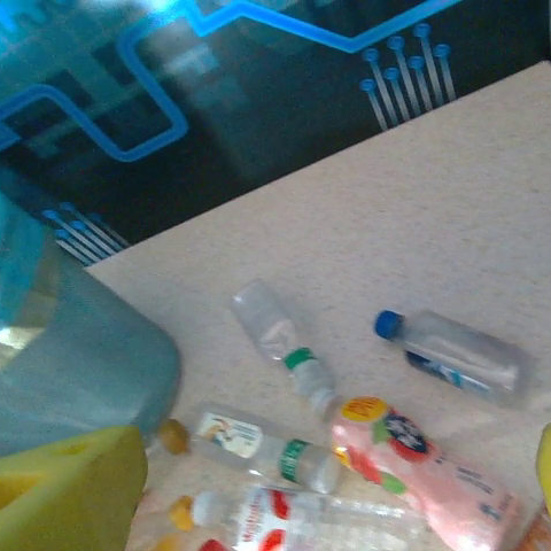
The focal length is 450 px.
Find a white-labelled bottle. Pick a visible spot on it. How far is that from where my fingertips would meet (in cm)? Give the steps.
Where the fingertips would meet: at (340, 447), depth ≈ 9.3 cm
White-labelled bottle: at (258, 310), depth ≈ 53.5 cm
Forward = object depth − fingertip depth = 53.5 − 9.3 = 44.2 cm
Right of the fingertips ≈ -9.0 cm
Down from the fingertips ≈ 0.1 cm
Distance = √(forward² + right² + down²) = √(44.2² + (-9.0)² + 0.1²) = 45.1 cm
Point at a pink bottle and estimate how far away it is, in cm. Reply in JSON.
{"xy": [467, 507], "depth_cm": 33.8}
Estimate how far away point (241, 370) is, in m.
0.569
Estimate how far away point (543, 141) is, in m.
0.574
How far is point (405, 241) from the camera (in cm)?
57.5
